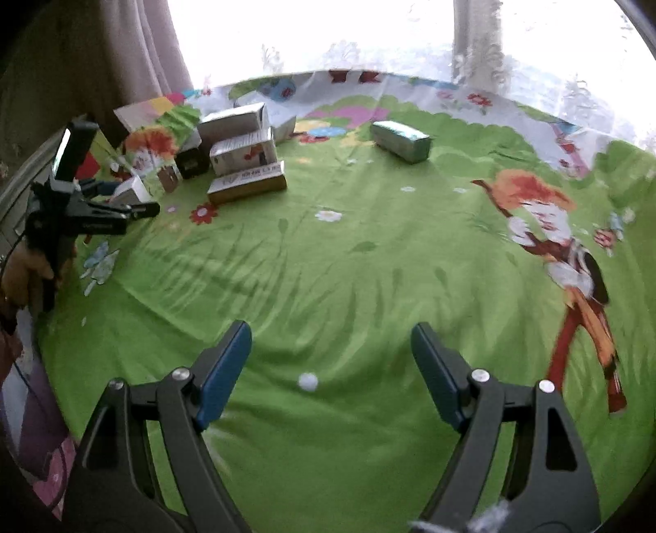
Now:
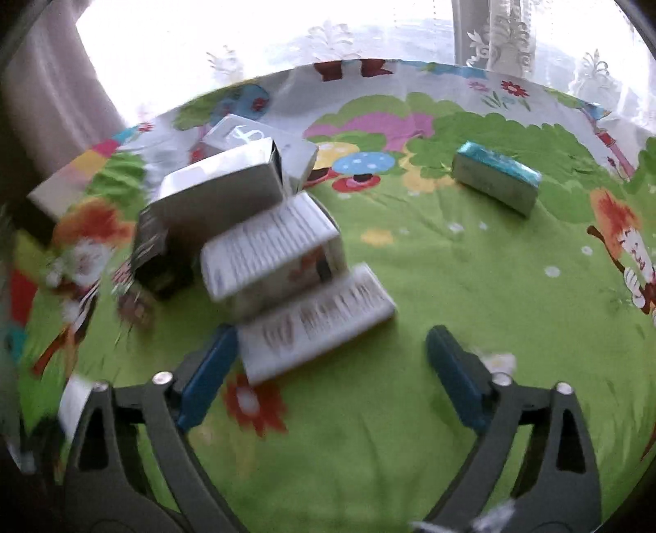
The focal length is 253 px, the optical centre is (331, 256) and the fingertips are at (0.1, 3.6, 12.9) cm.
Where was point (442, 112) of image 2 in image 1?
[399, 109]
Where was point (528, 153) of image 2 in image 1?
[454, 138]
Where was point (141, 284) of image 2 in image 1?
[176, 165]
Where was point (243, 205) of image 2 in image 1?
[240, 131]
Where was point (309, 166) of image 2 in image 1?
[287, 125]
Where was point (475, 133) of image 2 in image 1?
[415, 123]
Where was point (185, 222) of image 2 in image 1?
[211, 137]
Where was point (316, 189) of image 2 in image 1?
[290, 140]
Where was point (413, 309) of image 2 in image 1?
[298, 186]
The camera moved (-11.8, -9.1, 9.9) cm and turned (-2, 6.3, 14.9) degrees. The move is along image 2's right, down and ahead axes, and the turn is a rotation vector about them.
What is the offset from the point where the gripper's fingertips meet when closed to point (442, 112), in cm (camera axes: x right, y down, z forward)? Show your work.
Match in image 1: (399, 109)
Lens distortion: too large to triangulate
Depth by eye ≈ 22.8 cm
Right of the camera ≈ 12.4 cm
Down from the camera ≈ -16.0 cm
Offset = (right, down, depth) − fingertips = (12.4, -16.0, 22.8) − (0.1, 3.6, 12.9) = (12.3, -19.6, 9.9) cm
Between the fingers? no
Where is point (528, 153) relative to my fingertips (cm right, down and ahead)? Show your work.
Match in image 1: (454, 138)
Lens distortion: too large to triangulate
Depth by eye ≈ 18.2 cm
Right of the camera ≈ 20.2 cm
Down from the camera ≈ -10.6 cm
Offset = (right, down, depth) − fingertips = (20.2, -10.6, 18.2) − (0.1, 3.6, 12.9) = (20.1, -14.2, 5.3) cm
Between the fingers? no
